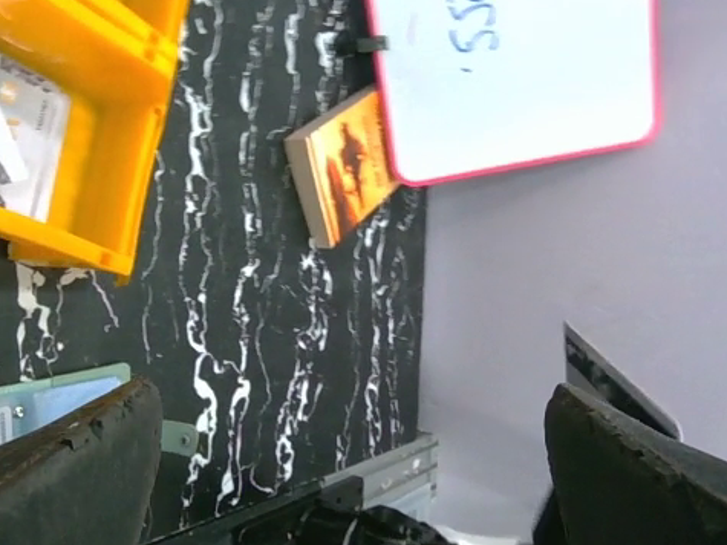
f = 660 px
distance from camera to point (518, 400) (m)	0.792
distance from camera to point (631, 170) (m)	0.732
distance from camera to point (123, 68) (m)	0.364
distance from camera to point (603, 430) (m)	0.110
